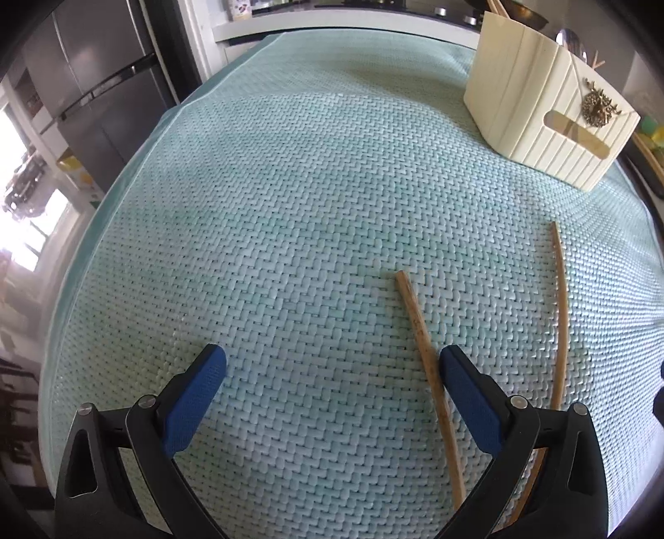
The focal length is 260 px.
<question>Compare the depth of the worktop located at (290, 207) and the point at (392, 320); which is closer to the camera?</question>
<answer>The point at (392, 320) is nearer.</answer>
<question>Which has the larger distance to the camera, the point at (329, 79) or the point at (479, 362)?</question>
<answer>That would be the point at (329, 79).</answer>
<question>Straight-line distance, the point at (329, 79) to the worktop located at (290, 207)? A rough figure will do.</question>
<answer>Roughly 208 mm in a straight line.</answer>
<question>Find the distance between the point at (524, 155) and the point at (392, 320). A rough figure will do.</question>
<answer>roughly 197 mm</answer>
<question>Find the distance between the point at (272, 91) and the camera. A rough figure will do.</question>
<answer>Approximately 224 mm.</answer>
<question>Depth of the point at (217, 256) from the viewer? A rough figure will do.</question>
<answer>I'd estimate 139 mm.</answer>
